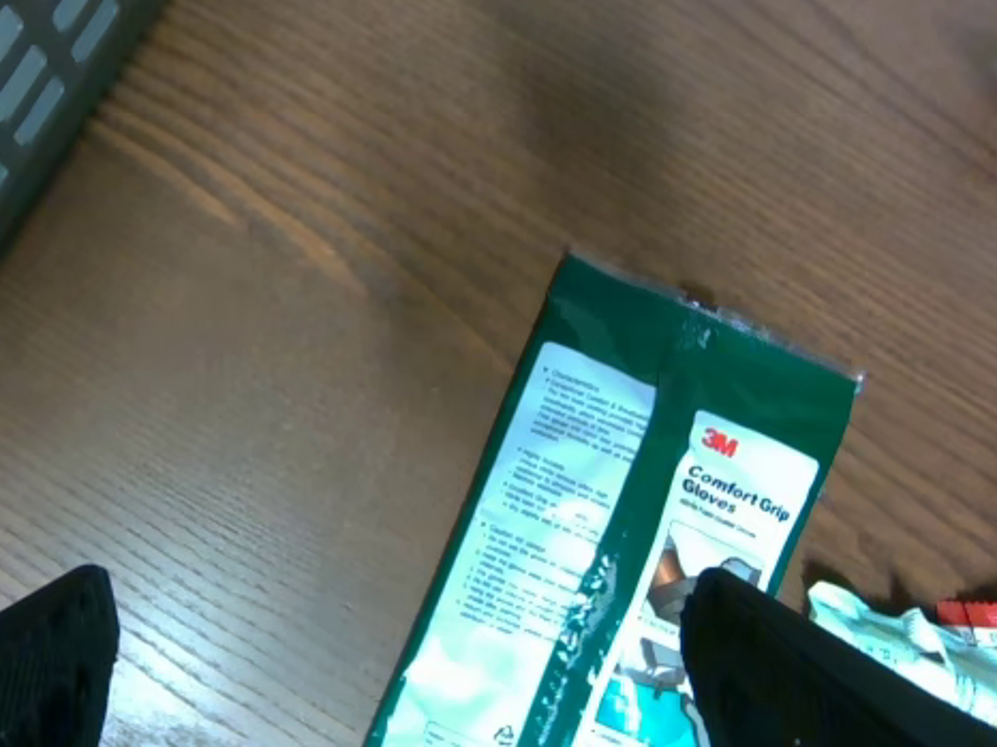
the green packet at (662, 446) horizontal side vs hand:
right
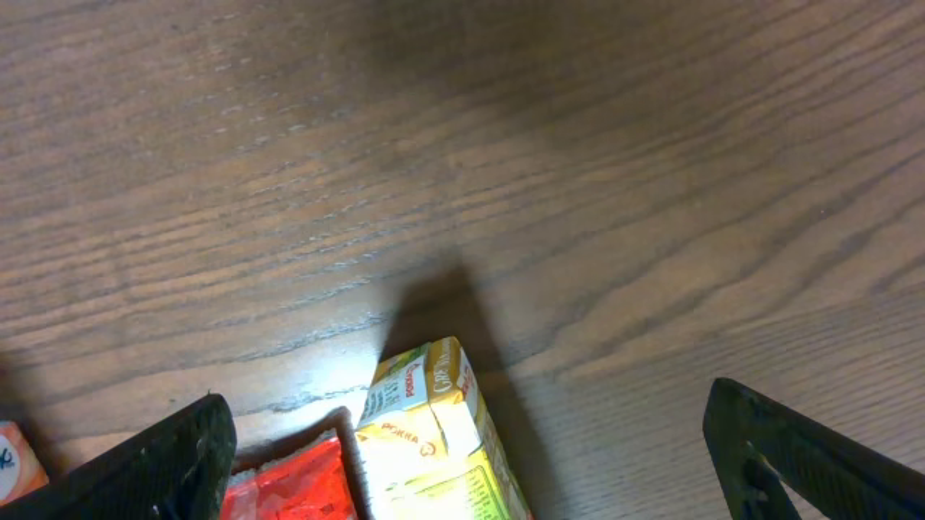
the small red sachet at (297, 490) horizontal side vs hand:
left
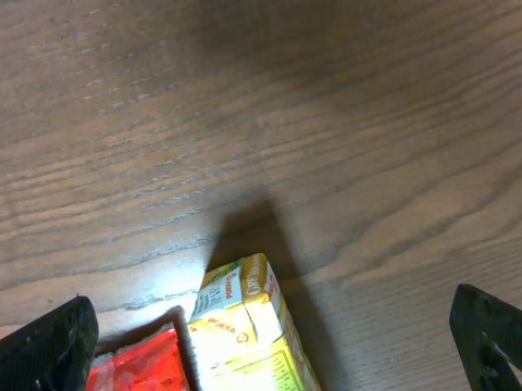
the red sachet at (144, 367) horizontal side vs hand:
left
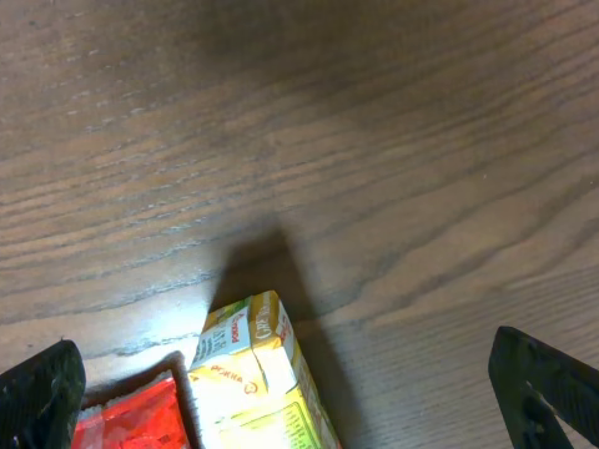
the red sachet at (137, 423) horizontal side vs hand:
left
